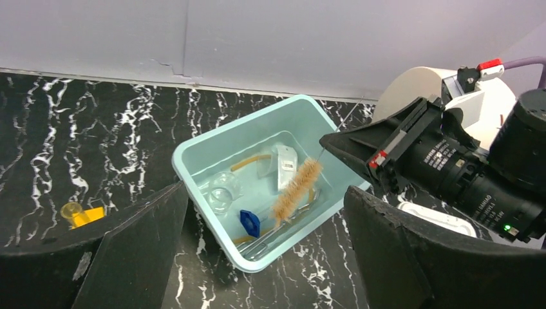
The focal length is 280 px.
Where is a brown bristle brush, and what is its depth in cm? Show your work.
Pixel: (308, 174)
Edges: (276, 219), (317, 161)
Size in the image = sqrt((317 - 276)^2 + (219 - 161)^2) = 71 px
Physical size ≈ 8.5 cm
Distance = focal length * physical size / size in the image = 280 * 8.5 / 71 = 33.5 cm
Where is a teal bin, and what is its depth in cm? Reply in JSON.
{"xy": [292, 122], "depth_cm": 58.2}
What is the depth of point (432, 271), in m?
0.070
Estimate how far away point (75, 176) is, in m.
0.485
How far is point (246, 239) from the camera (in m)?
0.517
